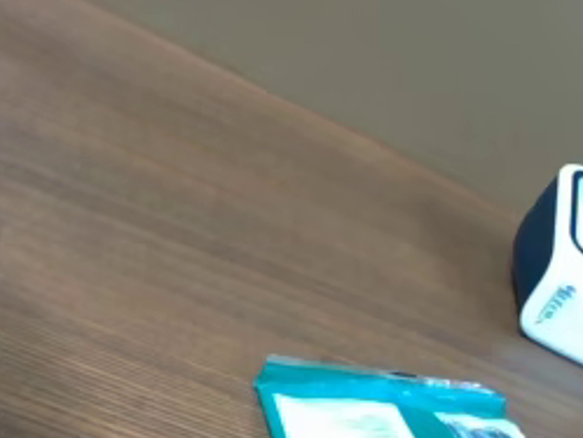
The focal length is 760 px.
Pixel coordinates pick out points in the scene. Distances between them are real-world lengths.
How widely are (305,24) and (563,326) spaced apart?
29.7cm

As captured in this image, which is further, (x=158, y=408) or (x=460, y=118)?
(x=460, y=118)

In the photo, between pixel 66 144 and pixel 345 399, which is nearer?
pixel 345 399

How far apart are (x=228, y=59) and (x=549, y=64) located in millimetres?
255

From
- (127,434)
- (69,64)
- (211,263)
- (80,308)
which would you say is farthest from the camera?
(69,64)

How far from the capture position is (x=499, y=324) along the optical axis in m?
0.49

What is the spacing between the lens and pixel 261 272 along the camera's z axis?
1.392 ft

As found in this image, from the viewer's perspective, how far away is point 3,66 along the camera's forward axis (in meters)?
0.47

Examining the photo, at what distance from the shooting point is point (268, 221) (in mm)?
467

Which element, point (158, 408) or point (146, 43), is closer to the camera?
point (158, 408)

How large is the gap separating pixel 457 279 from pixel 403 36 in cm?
20.0

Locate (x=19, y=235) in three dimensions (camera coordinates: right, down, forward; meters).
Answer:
(-0.123, 0.008, 0.367)

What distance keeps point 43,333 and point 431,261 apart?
10.91 inches

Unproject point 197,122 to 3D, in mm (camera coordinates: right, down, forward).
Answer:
(-61, -65, 524)

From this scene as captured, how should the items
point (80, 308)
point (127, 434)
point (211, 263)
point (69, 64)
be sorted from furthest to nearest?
point (69, 64) → point (211, 263) → point (80, 308) → point (127, 434)

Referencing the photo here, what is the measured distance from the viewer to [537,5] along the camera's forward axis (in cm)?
56.2

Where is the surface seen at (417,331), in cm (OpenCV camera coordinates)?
(7.5, 6.7, 44.5)

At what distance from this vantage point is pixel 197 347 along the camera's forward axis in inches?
14.11

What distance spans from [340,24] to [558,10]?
6.60 inches

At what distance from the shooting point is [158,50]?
23.02 inches

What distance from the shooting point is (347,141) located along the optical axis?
613 millimetres

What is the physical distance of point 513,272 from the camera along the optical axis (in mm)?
532

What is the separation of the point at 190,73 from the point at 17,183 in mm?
218
